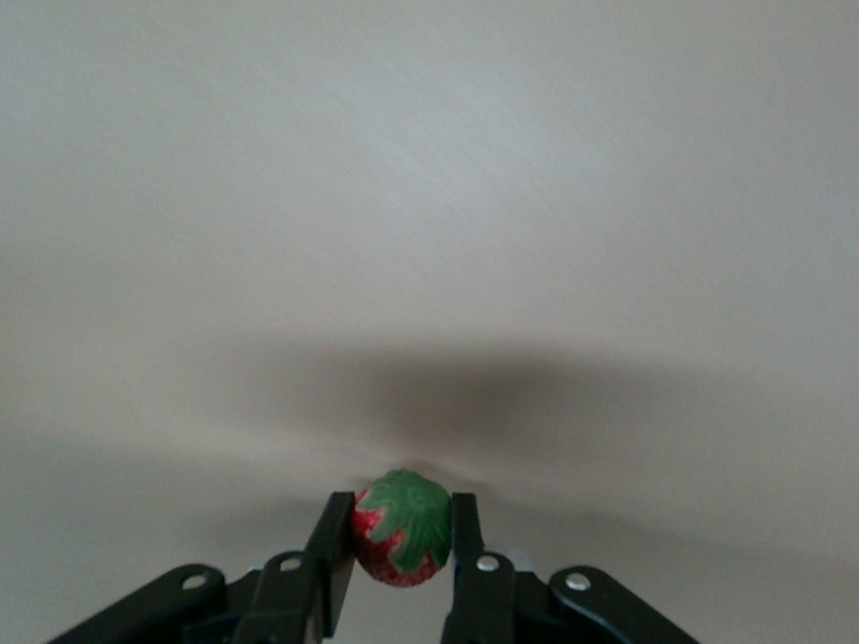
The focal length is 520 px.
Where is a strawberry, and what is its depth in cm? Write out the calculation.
Location: (400, 515)
Opposite edges: (401, 470), (401, 586)
Size in pixels = 586 − 470 = 116 px
True size ≈ 3.1 cm
Distance from the camera = focal length × true size / size in pixels = 520 × 3.1 / 116 = 13.9 cm
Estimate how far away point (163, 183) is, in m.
0.171
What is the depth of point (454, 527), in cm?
13.9
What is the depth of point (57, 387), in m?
0.183
